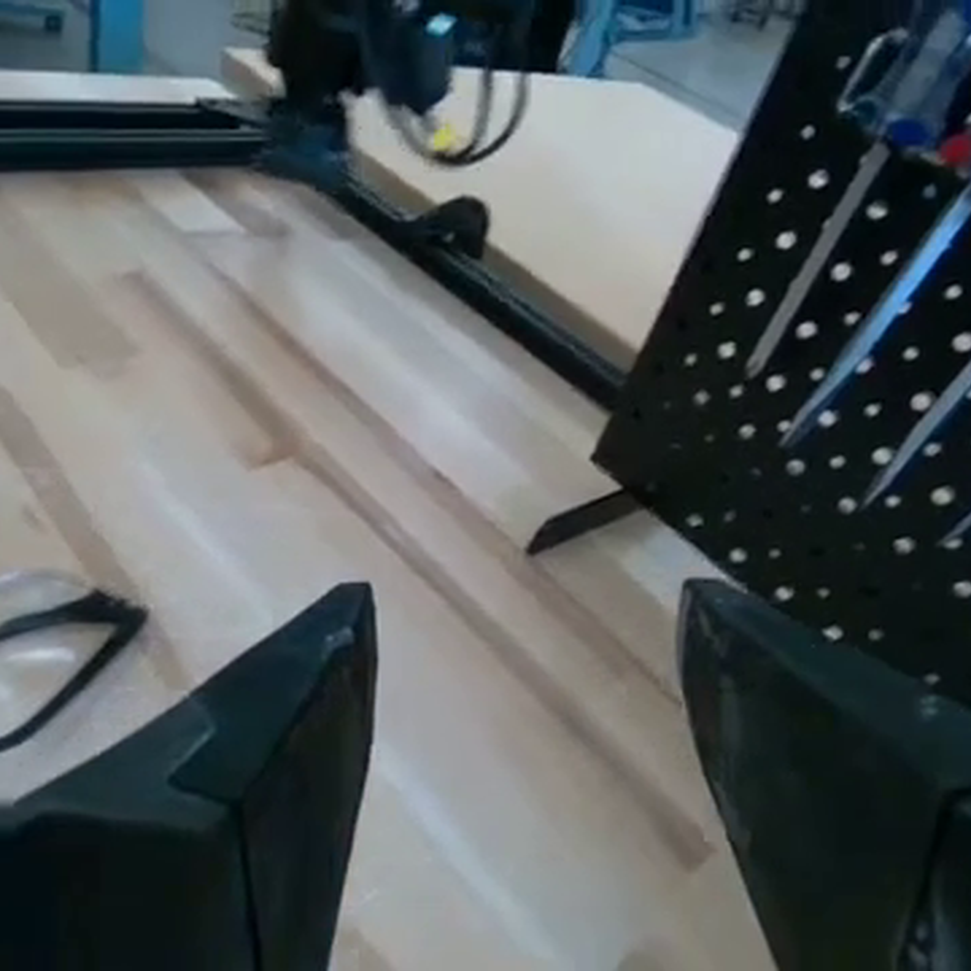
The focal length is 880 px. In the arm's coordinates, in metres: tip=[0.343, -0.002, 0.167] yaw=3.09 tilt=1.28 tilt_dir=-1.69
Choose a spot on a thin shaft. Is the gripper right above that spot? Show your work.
Thin shaft: at (872, 163)
Going straight down, the gripper lands: below the picture
Gap right in the picture ~ 0.142 m
Gap up in the picture ~ 0.238 m
Picture right, in the arm's axes = (cos(yaw), sin(yaw)) = (cos(3.09), sin(3.09)) = (-0.999, 0.052)
Picture up, in the arm's axes = (-sin(yaw), cos(yaw)) = (-0.052, -0.999)
Move = gap right * picture right + gap up * picture up = 0.142 * (-0.999, 0.052) + 0.238 * (-0.052, -0.999) = (-0.154, -0.230) m
Target = tip + move = (0.343, -0.002) + (-0.154, -0.230) = (0.189, -0.232) m
Distance to move = sqrt((-0.154)**2 + (-0.230)**2) = 0.277 m
Lined up (within 0.02 m)? 0.277 >= 0.02, so no
